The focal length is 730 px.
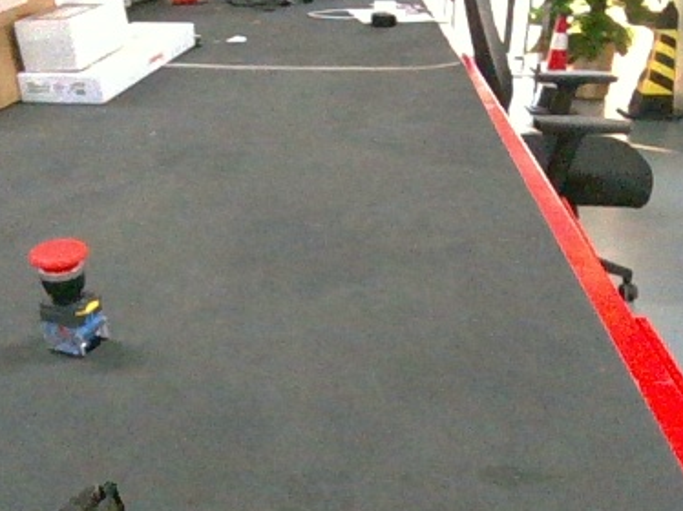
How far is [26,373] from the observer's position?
50.8cm

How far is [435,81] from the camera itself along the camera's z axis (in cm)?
137.4

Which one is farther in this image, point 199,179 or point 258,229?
point 199,179

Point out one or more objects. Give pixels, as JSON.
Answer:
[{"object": "hazard-striped post", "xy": [661, 70]}, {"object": "office chair", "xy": [579, 161]}]

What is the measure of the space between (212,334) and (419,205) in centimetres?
34.4

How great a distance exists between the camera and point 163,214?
79.7 centimetres

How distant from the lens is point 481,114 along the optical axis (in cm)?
117.0

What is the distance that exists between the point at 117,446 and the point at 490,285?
35.3 centimetres

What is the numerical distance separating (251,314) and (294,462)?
188mm

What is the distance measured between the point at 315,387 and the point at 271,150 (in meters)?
0.562

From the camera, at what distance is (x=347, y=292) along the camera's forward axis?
2.070ft

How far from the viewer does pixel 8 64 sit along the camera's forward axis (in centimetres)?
118.2

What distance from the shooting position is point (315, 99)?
4.112 ft

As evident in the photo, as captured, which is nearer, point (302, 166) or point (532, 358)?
point (532, 358)

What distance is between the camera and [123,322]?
0.577 metres

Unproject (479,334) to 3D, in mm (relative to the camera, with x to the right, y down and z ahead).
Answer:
(107, 62, 568)

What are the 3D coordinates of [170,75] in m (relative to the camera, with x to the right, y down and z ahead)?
(-0.316, -0.331, 1.411)
